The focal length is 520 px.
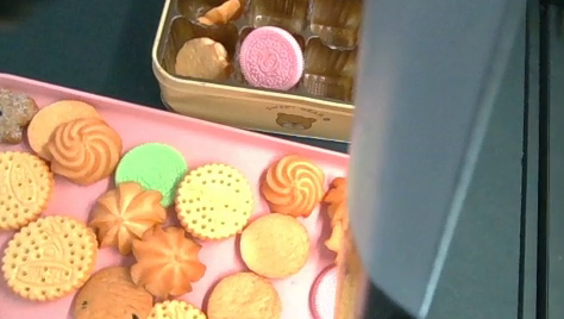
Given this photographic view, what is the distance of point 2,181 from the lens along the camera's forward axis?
32.3 centimetres

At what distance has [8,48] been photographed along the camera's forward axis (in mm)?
365

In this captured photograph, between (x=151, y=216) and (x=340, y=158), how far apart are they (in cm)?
12.4

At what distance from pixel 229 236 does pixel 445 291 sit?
0.478 ft

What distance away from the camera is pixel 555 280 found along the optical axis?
34.8 cm

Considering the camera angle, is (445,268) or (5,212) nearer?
(5,212)

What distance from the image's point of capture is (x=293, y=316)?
323 mm

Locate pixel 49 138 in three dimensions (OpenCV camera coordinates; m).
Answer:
(-0.140, -0.014, 0.334)

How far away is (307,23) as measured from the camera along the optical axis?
0.342 m

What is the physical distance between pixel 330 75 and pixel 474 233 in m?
0.150

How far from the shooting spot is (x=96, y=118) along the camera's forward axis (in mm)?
338

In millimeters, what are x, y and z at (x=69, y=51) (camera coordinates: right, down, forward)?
(-144, -74, 369)

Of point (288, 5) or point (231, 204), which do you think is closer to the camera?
point (231, 204)

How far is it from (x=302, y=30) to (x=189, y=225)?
150mm

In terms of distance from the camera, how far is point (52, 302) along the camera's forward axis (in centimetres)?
31.4

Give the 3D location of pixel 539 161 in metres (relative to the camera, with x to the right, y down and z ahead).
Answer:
(0.198, 0.002, 0.378)

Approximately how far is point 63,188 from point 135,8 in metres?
0.138

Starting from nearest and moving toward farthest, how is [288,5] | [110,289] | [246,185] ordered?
[110,289] → [246,185] → [288,5]

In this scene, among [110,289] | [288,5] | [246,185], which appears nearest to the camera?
[110,289]

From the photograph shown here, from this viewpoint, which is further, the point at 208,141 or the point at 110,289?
the point at 208,141

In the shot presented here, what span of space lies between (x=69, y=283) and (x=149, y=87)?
133mm

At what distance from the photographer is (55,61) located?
1.198 feet

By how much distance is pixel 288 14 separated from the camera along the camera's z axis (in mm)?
359
